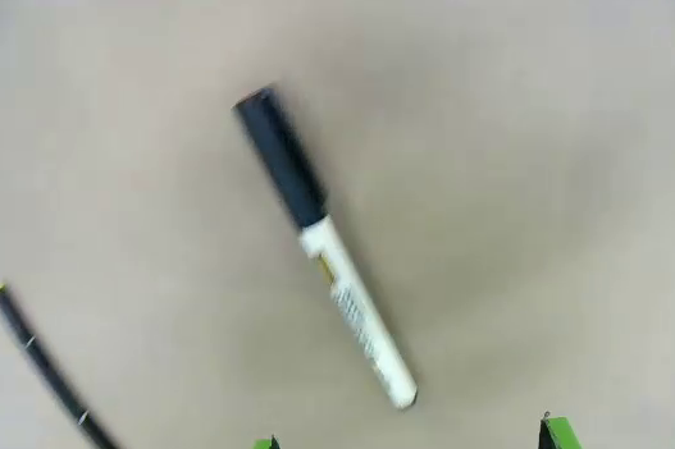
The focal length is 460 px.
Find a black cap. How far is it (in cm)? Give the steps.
Location: (282, 159)
Endpoints: (265, 167), (301, 150)
Size in pixels = √((301 − 265)² + (167 − 150)²) = 40 px
Real size ≈ 1.4 cm
Depth = focal length × real size / size in pixels = 460 × 1.4 / 40 = 16.1 cm
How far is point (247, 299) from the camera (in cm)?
18.6
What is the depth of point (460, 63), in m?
0.144
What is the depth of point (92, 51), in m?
0.141
